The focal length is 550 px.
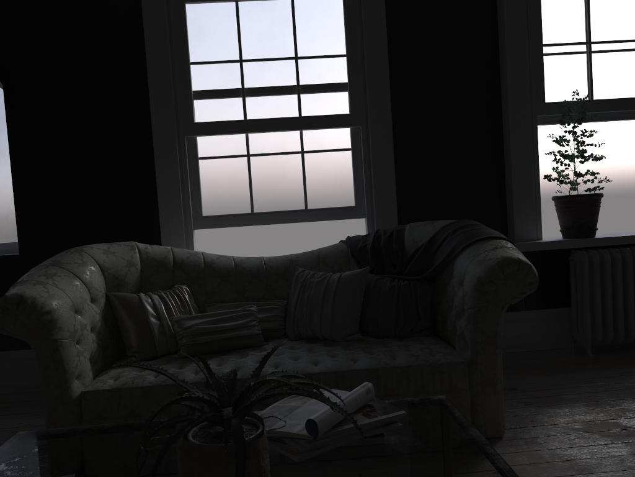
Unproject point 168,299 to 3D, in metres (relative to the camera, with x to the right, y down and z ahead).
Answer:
(-0.93, 0.31, 3.44)

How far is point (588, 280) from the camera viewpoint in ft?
13.7

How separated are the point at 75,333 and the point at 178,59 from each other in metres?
2.30

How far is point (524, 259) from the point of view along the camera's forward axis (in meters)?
2.87

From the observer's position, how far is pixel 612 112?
4.46 metres

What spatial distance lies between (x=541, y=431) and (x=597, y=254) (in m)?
1.82

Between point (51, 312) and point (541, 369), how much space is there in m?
3.27

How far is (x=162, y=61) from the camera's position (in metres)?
4.16

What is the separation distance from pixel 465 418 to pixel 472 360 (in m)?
1.23

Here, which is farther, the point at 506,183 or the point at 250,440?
the point at 506,183

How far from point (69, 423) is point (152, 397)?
428 millimetres

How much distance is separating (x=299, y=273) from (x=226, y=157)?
128cm

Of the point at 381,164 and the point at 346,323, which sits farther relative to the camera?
the point at 381,164

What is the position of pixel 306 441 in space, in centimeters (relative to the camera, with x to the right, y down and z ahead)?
(-3, 49, 141)

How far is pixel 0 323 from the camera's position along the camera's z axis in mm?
2700

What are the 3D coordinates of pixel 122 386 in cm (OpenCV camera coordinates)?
(-99, 70, 279)

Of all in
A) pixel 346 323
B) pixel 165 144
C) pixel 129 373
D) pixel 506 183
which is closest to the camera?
pixel 129 373

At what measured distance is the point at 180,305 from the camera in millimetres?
3459

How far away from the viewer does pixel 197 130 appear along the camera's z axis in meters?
4.23

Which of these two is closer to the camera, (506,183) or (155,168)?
(155,168)

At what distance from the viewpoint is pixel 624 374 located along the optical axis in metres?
3.78

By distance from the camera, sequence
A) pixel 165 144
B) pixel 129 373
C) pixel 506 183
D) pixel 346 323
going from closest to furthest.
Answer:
pixel 129 373, pixel 346 323, pixel 165 144, pixel 506 183

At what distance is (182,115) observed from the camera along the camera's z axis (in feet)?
13.8
